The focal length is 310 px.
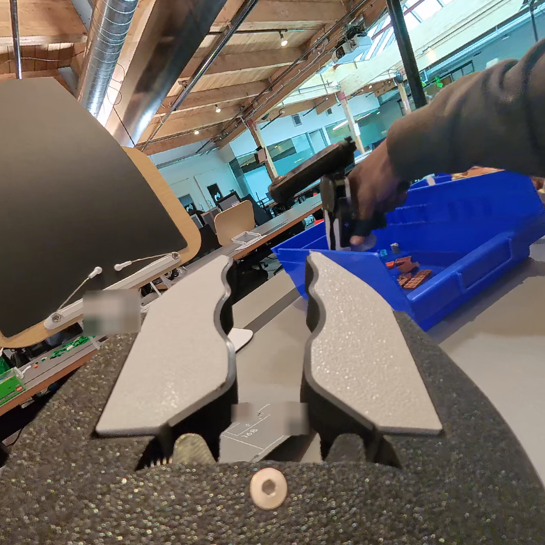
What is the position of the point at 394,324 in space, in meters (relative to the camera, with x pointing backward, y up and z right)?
(-0.088, -0.015, 0.035)

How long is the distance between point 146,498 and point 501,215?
44.8 cm

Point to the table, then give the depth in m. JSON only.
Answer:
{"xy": [498, 350], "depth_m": 0.252}

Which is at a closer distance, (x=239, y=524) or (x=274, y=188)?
(x=239, y=524)

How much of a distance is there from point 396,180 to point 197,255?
2.356 meters

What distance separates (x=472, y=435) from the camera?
60mm

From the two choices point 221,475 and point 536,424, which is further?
point 536,424

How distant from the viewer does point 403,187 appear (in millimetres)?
420

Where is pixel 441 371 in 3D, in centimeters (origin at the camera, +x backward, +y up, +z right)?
(-7.4, -2.4, 4.1)

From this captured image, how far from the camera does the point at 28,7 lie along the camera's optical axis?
9.074 feet

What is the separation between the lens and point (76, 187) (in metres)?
0.496

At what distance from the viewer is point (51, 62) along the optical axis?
3.651 m

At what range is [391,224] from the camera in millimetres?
538

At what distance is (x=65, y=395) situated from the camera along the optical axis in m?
0.068

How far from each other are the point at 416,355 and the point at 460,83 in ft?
1.281

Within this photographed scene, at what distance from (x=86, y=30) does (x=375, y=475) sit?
424.3 cm

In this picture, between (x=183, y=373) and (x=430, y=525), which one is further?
(x=183, y=373)

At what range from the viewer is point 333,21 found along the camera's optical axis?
5078mm
